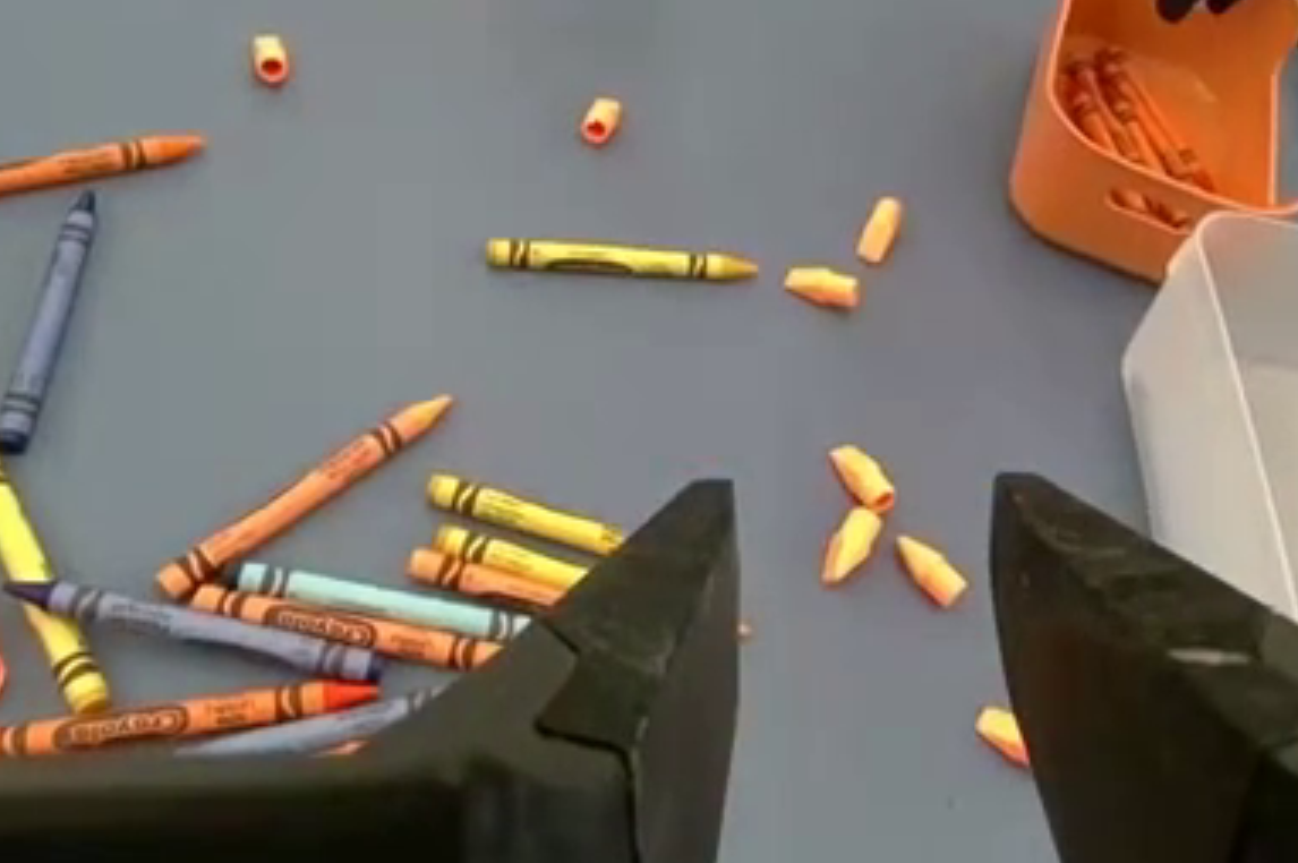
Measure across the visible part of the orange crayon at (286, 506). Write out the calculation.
Real span ~ 9.2 cm
Opposite edges: (161, 590), (449, 398)
Apparent span = sqrt((449 - 161)**2 + (590 - 398)**2) = 346 px
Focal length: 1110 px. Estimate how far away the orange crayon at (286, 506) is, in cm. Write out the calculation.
Distance from the camera = focal length * real span / apparent span = 1110 * 9.2 / 346 = 29.5 cm
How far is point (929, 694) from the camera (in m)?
0.321
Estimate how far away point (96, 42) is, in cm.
38.4
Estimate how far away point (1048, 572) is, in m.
0.087
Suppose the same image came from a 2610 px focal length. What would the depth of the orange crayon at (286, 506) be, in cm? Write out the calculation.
Distance from the camera = focal length * real span / apparent span = 2610 * 9.2 / 346 = 69.4 cm
